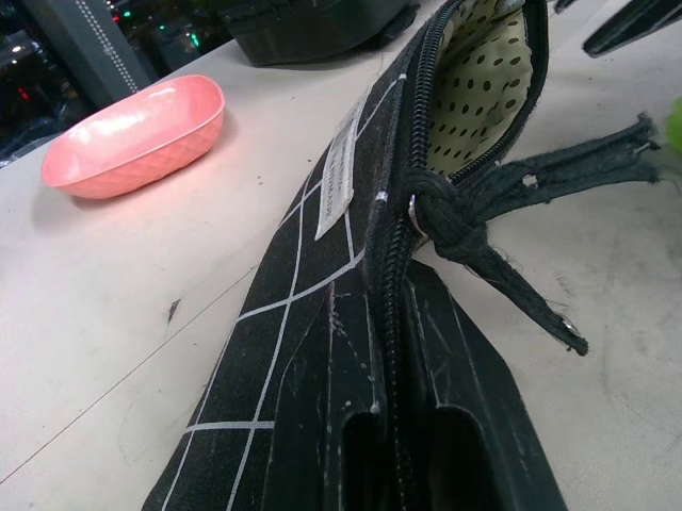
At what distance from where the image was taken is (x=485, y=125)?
5.97 inches

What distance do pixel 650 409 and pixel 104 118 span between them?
418 millimetres

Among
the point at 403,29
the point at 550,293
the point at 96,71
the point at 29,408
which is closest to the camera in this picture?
the point at 550,293

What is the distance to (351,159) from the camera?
0.428 feet

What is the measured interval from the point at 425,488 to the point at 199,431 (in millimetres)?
106

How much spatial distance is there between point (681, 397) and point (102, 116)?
0.425 meters

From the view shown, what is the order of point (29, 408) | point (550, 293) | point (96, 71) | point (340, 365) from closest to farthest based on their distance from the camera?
point (340, 365) → point (550, 293) → point (29, 408) → point (96, 71)

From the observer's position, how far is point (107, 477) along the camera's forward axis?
5.97 inches

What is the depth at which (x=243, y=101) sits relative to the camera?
411mm

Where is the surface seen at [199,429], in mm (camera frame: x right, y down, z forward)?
(-49, 60, 145)

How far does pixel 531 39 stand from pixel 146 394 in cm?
19.9

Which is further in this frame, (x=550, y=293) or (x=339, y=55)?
(x=339, y=55)

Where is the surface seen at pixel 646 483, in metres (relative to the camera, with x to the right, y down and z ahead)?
(0.077, 0.057, 0.105)

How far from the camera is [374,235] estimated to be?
8.4 centimetres

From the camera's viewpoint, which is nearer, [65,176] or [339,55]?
[65,176]

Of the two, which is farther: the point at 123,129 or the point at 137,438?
the point at 123,129

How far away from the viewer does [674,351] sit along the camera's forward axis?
0.126 m

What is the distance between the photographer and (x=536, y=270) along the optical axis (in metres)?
0.163

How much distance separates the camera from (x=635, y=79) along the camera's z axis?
0.236 meters

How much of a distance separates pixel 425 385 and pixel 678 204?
0.166 meters

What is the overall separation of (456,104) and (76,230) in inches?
11.40

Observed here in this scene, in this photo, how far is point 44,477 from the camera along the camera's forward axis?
16.0 cm

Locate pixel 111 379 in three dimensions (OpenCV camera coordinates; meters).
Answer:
(-0.104, 0.055, 0.188)
